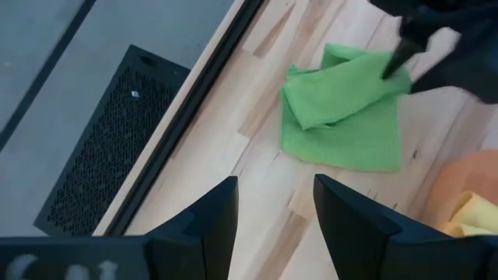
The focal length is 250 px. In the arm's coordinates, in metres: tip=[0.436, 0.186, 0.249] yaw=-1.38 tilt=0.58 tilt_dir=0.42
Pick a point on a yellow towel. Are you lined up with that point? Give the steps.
Yellow towel: pixel (475, 212)
Going straight down, the gripper lands at: (287, 194)
Error right in the picture ≈ 0.200 m
Error up in the picture ≈ -0.022 m
Picture right, in the arm's axes = (cos(yaw), sin(yaw)) = (cos(-1.38), sin(-1.38)) = (0.190, -0.982)
Picture up, in the arm's axes = (-sin(yaw), cos(yaw)) = (0.982, 0.190)
Move = error right × picture right + error up × picture up = 0.200 × (0.190, -0.982) + (-0.022) × (0.982, 0.190) = (0.016, -0.201) m
New position = tip + move = (0.436, 0.186) + (0.016, -0.201) = (0.452, -0.015) m
Distance to move = √(0.016² + (-0.201)²) = 0.202 m
Lined up (within 0.02 m)? 0.202 ≥ 0.02, so no
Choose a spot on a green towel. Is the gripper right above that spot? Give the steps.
Green towel: pixel (339, 101)
Going straight down, the gripper lands at: (287, 194)
Error right in the picture ≈ 0.074 m
Error up in the picture ≈ 0.120 m
Picture right, in the arm's axes = (cos(yaw), sin(yaw)) = (cos(-1.38), sin(-1.38)) = (0.190, -0.982)
Picture up, in the arm's axes = (-sin(yaw), cos(yaw)) = (0.982, 0.190)
Move = error right × picture right + error up × picture up = 0.074 × (0.190, -0.982) + 0.120 × (0.982, 0.190) = (0.132, -0.050) m
New position = tip + move = (0.436, 0.186) + (0.132, -0.050) = (0.568, 0.136) m
Distance to move = √(0.132² + (-0.050)²) = 0.141 m
Lined up (within 0.02 m)? 0.141 ≥ 0.02, so no
